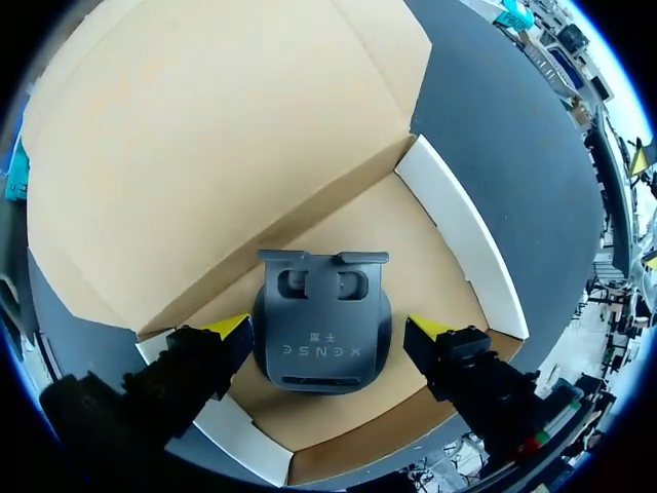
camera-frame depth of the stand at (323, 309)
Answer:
About 9.6 centimetres.
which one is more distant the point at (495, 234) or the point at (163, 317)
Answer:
The point at (495, 234) is farther.
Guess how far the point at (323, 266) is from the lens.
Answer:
The point at (323, 266) sits about 9.7 centimetres away.
